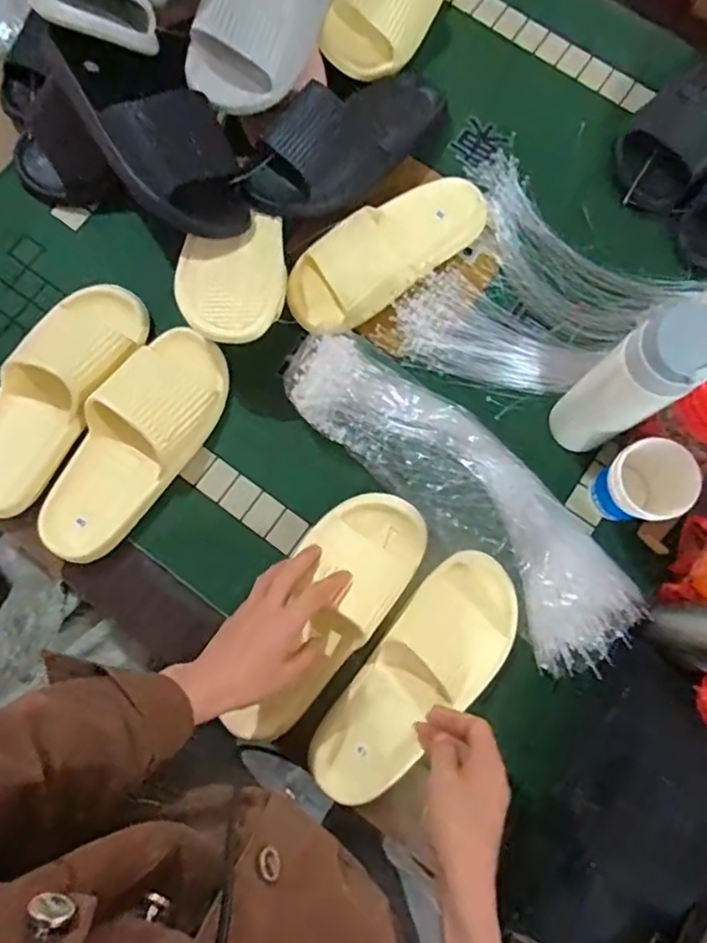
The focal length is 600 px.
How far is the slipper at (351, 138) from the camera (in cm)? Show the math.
Opposite edges: (412, 73), (270, 215)
Real size parallel to the image plane: about 21.8 cm
Size in the image = sqrt((412 - 270)^2 + (215 - 73)^2) = 201 px
Distance = focal length * real size / size in the image = 600 * 21.8 / 201 = 65.1 cm
